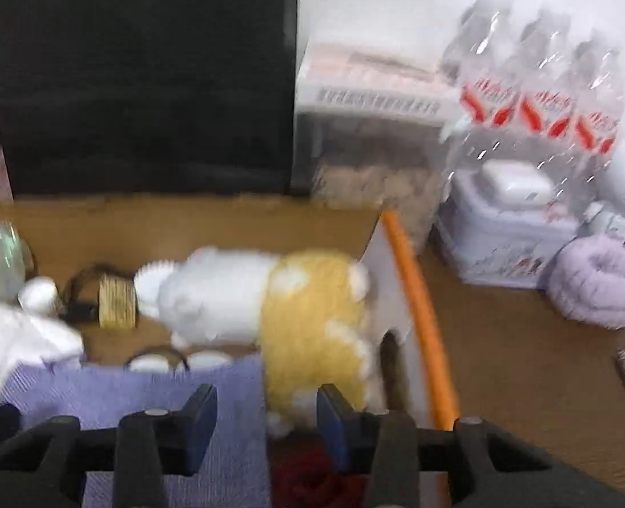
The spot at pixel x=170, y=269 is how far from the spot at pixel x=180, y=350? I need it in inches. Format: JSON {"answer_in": 2.4}
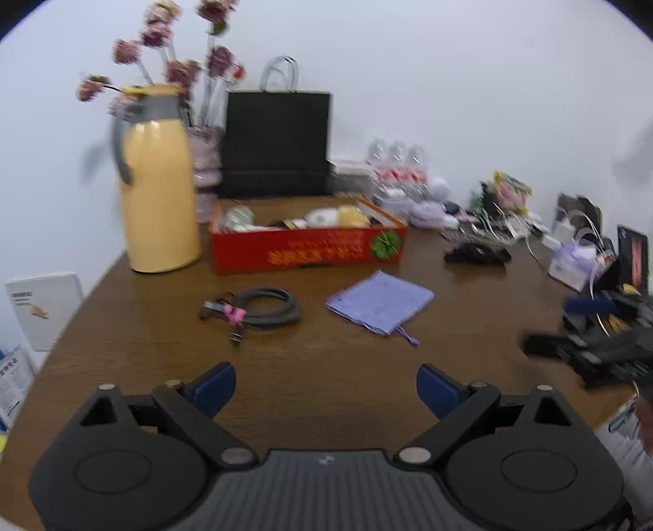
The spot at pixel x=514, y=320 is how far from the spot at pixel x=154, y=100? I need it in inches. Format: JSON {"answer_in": 24.9}
